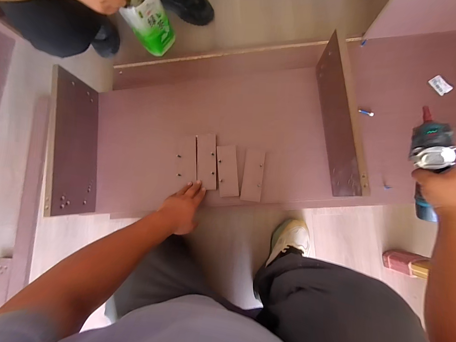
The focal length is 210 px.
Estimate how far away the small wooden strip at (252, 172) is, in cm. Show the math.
Edge pixels: (256, 149), (250, 201)
Physical span ~ 16.3 cm
Span in the image = sqrt((256 - 250)**2 + (201 - 149)**2) = 52 px
Distance = focal length * physical span / span in the image = 210 * 16.3 / 52 = 65.8 cm
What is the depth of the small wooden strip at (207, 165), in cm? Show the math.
Edge pixels: (207, 133), (207, 190)
Physical span ~ 18.2 cm
Span in the image = 190 - 133 = 57 px
Distance = focal length * physical span / span in the image = 210 * 18.2 / 57 = 67.1 cm
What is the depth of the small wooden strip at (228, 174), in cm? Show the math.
Edge pixels: (225, 145), (229, 197)
Physical span ~ 16.1 cm
Span in the image = sqrt((229 - 225)**2 + (197 - 145)**2) = 52 px
Distance = focal length * physical span / span in the image = 210 * 16.1 / 52 = 65.0 cm
